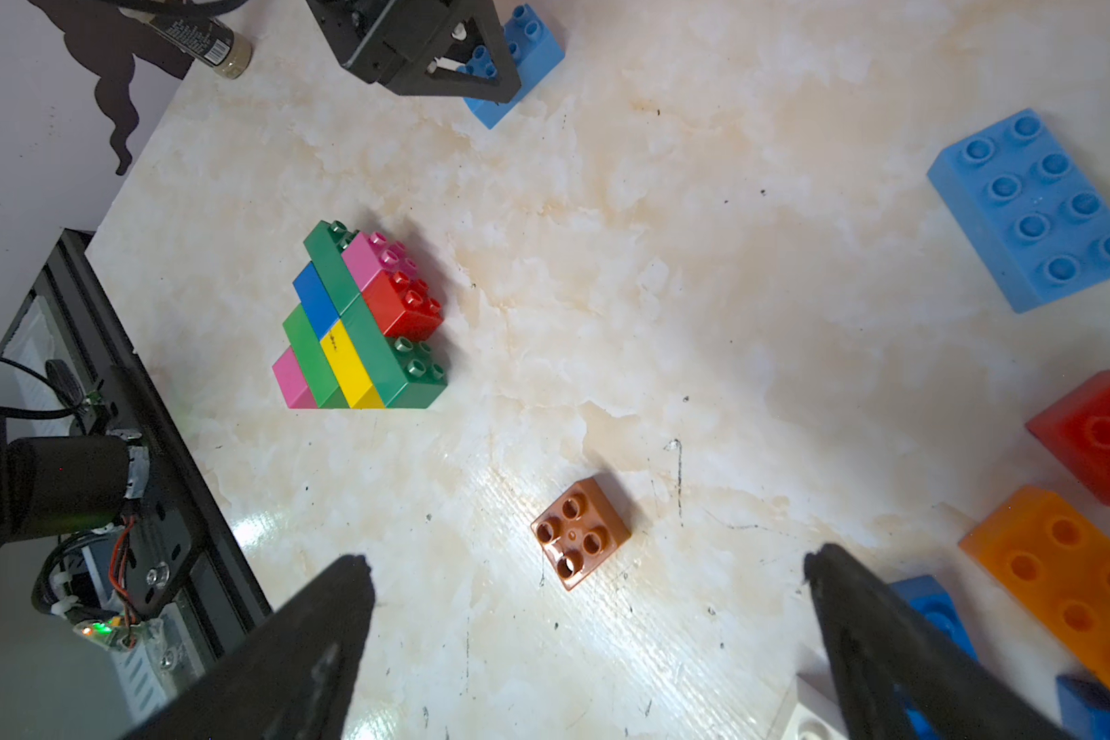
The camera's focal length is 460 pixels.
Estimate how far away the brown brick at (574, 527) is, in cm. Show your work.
Real size ~ 3.2 cm
Opposite edges: (553, 503), (603, 560)
Size in pixels = sqrt((603 - 553)**2 + (560 - 503)**2) = 76 px
Distance from the camera = focal length * real size / size in pixels = 460 * 3.2 / 76 = 19.4 cm
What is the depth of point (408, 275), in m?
0.282
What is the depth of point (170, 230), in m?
0.418
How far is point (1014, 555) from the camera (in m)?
0.148
